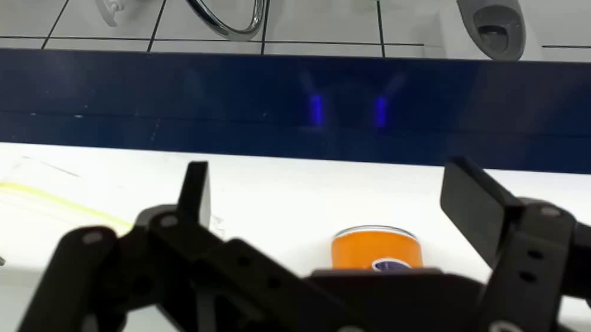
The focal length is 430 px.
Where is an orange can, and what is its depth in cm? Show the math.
Location: (378, 248)
Edges: (331, 248), (420, 248)
Size in pixels = 420 - 331 = 89 px
True size ≈ 5.4 cm
Depth = focal length * true size / size in pixels = 430 * 5.4 / 89 = 26.1 cm
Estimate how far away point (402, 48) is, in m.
0.726
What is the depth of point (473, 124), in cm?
22.2
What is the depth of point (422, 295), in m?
0.088
